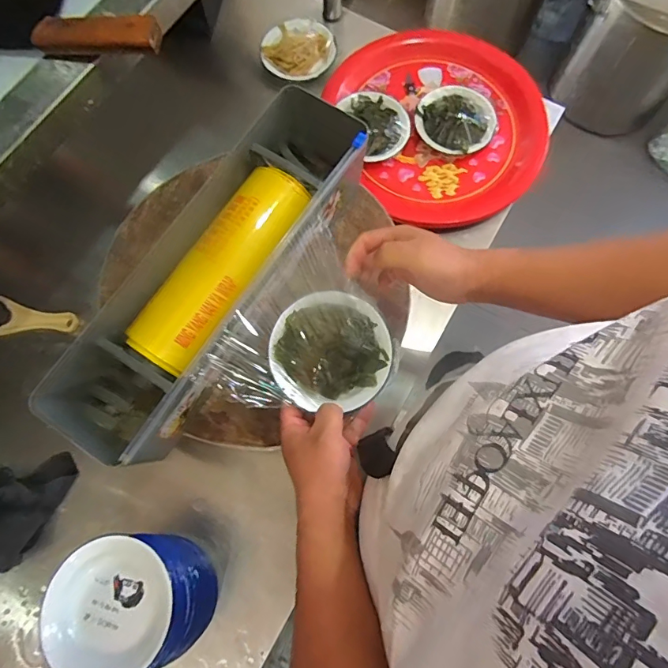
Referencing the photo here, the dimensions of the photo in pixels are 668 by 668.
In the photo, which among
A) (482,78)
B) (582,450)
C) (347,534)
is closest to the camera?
(582,450)

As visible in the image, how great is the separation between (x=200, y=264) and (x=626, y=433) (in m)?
0.454

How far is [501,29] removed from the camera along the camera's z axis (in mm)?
1635

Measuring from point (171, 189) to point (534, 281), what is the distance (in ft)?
1.650

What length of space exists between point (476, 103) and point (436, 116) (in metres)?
0.076

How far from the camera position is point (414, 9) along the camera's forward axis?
1965 millimetres

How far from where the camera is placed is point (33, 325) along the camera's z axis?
0.708 meters

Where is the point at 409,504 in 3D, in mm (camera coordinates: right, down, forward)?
(52, 118, 321)

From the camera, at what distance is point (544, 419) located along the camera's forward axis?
0.277 metres

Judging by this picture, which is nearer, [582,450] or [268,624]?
[582,450]

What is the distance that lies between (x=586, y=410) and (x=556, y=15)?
6.881 ft

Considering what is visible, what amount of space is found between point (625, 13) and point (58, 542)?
1.898m

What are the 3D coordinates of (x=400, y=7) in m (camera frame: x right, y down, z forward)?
(0.283, -1.387, 1.957)

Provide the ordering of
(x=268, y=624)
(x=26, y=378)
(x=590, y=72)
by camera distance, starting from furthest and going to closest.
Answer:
(x=590, y=72) → (x=26, y=378) → (x=268, y=624)

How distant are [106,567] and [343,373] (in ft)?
1.088

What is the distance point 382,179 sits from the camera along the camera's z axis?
0.758 metres

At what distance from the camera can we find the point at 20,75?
1.543ft

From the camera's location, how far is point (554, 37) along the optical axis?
183.8 cm

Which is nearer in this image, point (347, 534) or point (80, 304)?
point (347, 534)

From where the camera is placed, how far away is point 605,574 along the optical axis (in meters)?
0.176

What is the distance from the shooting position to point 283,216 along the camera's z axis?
1.811 feet

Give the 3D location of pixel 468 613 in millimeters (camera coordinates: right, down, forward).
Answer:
(64, 133, 219)

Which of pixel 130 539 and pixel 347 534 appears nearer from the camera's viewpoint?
pixel 347 534
